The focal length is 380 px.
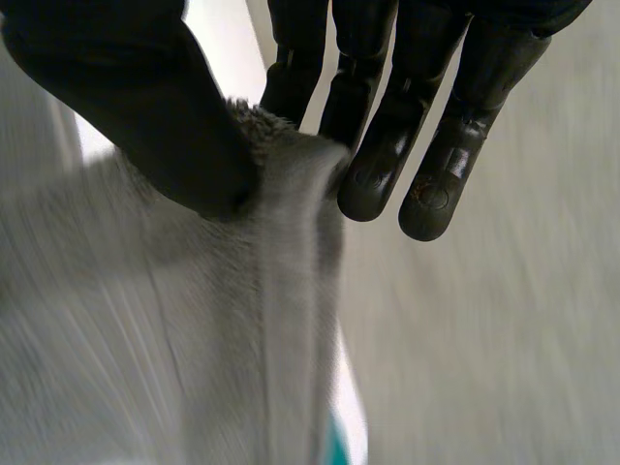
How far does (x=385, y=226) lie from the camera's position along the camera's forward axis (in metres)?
0.63

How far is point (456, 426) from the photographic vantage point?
607 mm

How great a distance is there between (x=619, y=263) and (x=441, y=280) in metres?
0.23

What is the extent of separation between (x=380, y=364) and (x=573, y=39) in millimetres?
561

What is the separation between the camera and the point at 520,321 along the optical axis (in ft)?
1.85

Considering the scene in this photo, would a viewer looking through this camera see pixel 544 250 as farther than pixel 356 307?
No

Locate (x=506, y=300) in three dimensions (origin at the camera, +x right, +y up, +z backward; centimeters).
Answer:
(29.9, -10.7, -57.0)

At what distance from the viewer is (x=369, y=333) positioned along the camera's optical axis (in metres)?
0.65

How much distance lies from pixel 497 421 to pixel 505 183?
1.202ft

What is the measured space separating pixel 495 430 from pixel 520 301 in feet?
0.68

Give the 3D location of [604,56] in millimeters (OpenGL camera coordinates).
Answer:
(398, 231, -506)

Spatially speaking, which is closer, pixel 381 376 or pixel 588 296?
pixel 588 296

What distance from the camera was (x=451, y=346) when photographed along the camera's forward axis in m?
0.60

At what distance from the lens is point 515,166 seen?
0.55 metres

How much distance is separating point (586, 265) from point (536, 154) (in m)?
0.17

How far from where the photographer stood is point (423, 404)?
2.047 ft

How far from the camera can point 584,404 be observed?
21.32 inches

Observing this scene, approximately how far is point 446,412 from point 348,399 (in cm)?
16.2

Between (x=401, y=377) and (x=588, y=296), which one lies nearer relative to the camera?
(x=588, y=296)

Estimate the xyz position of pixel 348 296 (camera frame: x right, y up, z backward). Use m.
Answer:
(0.072, -0.116, -0.659)

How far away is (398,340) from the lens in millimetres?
632
